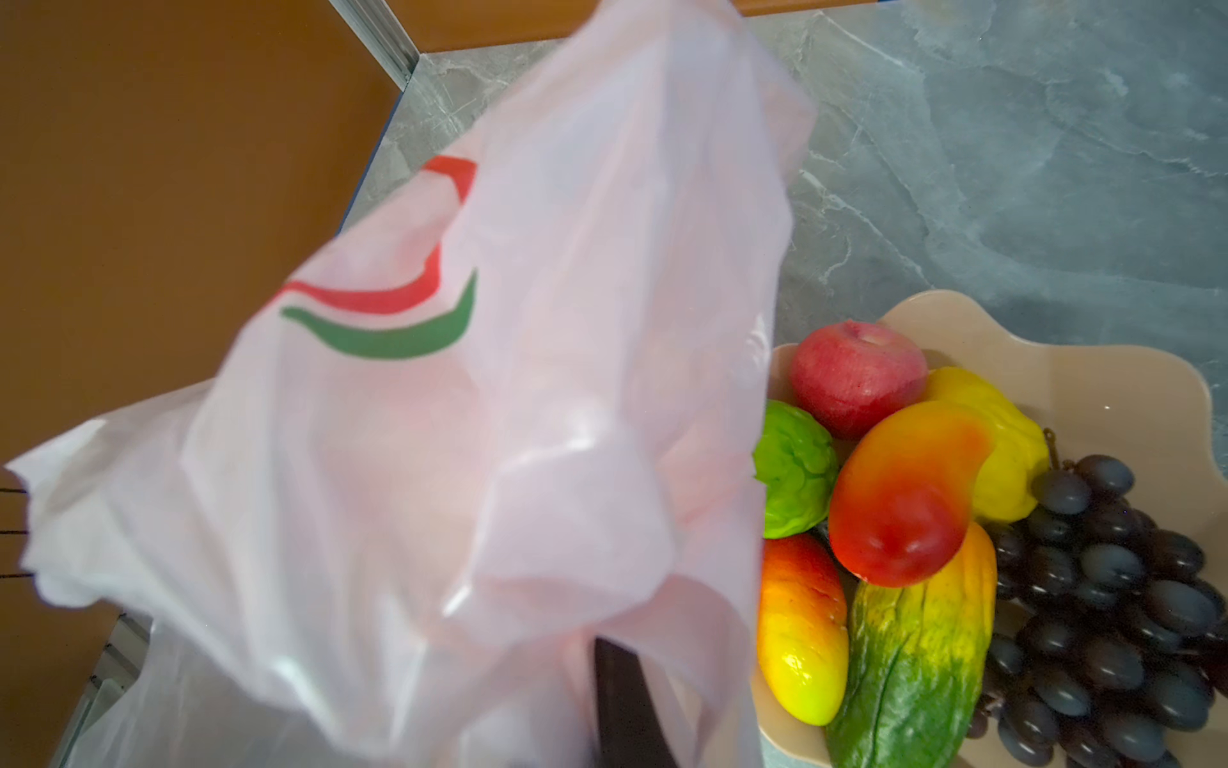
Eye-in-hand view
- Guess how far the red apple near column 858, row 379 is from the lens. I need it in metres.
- About 0.212 m from the camera.
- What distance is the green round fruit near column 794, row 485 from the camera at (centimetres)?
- Maybe 20.3 cm.
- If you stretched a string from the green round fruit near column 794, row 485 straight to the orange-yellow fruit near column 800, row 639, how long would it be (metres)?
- Roughly 0.067 m in a straight line.
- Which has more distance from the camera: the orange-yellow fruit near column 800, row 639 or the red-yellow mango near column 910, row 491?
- Farther: the orange-yellow fruit
